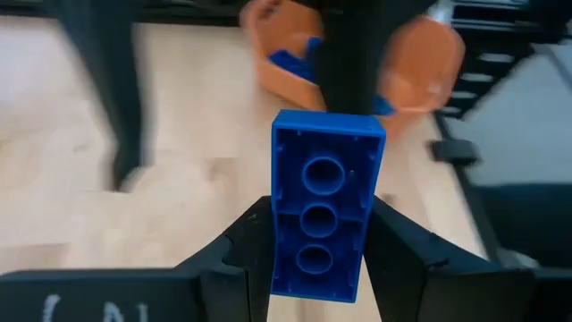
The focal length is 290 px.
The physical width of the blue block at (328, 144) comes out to 3.0 centimetres.
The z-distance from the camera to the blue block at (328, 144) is 8.2 centimetres.
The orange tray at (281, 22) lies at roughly 34.6 centimetres from the camera.
